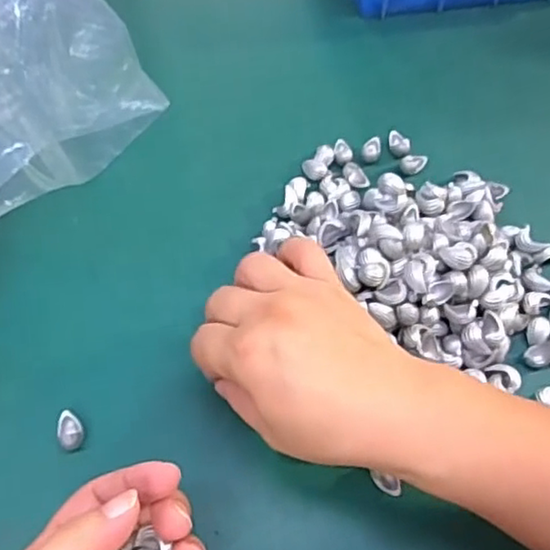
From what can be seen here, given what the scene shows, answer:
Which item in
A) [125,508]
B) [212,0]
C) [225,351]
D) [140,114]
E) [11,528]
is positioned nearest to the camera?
[125,508]

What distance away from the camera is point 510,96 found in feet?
1.556

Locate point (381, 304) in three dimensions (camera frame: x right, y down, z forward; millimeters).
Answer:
(59, 16, 356)

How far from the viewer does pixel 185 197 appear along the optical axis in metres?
0.411

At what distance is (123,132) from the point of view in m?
0.429

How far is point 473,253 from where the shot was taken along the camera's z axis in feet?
1.199

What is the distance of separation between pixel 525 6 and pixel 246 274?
354 millimetres

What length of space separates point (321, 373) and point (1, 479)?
0.576 ft

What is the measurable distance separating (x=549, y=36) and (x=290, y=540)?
0.417 meters

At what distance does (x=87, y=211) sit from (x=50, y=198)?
25 mm

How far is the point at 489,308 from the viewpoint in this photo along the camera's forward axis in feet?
1.197

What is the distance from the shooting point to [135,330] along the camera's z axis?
1.210 ft

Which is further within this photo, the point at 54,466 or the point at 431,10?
the point at 431,10

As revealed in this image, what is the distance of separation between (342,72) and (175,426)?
27.9 centimetres

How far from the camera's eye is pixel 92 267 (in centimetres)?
38.8

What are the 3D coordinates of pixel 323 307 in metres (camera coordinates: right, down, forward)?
(0.022, 0.015, 0.296)

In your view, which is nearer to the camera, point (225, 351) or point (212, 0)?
point (225, 351)

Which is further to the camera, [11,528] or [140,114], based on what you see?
[140,114]

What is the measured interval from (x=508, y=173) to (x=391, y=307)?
6.34 inches

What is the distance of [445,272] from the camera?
0.368 m

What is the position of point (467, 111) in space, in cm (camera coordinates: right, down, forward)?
(14.0, -12.0, 46.6)

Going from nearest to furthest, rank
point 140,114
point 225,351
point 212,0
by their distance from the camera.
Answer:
1. point 225,351
2. point 140,114
3. point 212,0

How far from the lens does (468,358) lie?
1.184 ft
